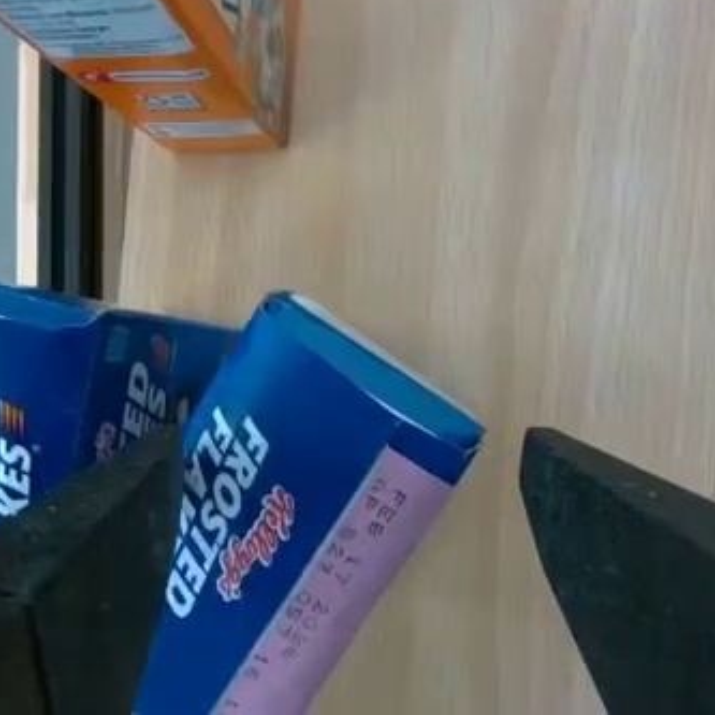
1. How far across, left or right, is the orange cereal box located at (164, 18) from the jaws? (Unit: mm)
Left: 37 mm
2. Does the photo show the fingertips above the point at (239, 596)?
Yes
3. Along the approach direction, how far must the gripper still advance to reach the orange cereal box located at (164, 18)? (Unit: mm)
62 mm
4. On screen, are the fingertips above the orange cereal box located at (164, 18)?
No
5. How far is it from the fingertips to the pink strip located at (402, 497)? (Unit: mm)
13 mm
